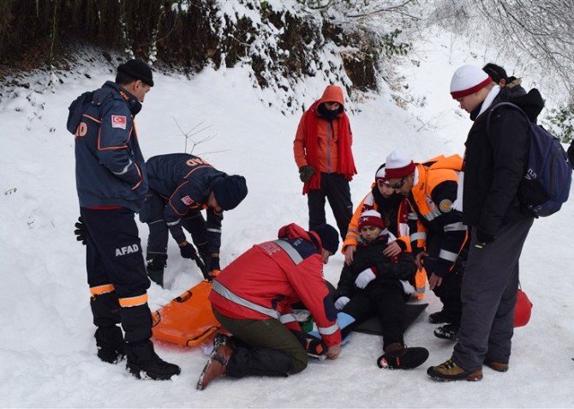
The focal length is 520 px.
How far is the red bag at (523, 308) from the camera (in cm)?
356.1
